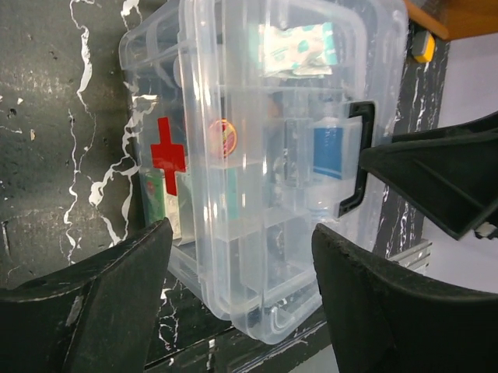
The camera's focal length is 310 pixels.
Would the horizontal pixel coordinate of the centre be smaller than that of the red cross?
No.
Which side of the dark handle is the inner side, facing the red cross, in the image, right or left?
Left.
